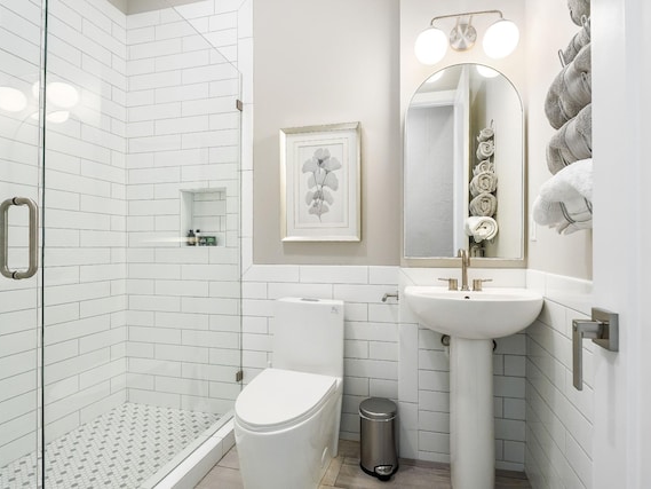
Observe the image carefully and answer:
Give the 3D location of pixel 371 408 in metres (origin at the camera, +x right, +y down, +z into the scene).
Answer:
(0.23, 0.81, 1.71)

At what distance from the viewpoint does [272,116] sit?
2.05 meters

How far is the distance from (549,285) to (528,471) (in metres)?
0.95

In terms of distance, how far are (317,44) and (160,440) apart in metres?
2.23

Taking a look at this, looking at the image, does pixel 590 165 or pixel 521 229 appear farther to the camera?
pixel 521 229

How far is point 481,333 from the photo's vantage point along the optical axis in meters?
1.33

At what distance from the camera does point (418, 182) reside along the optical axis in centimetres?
174

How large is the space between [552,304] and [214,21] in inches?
95.4

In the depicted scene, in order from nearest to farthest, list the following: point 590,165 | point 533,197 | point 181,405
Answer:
1. point 590,165
2. point 533,197
3. point 181,405

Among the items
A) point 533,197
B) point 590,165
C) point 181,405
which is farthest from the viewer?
point 181,405

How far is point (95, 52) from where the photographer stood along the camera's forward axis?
1766mm

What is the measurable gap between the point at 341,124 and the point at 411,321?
3.66 ft

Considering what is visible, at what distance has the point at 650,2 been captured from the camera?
16.2 inches

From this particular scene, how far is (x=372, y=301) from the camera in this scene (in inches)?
74.3

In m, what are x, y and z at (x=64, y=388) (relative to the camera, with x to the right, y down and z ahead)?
(-1.12, 0.62, 1.54)

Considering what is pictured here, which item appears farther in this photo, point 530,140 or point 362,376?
point 362,376

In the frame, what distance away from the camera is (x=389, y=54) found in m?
1.85

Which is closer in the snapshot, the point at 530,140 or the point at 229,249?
the point at 530,140

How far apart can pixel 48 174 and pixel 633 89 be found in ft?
5.87

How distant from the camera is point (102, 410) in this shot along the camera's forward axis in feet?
5.65

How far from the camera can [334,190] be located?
1.94 meters

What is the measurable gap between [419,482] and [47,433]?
63.1 inches

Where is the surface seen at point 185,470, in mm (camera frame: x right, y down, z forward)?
(-619, 1005, 1573)
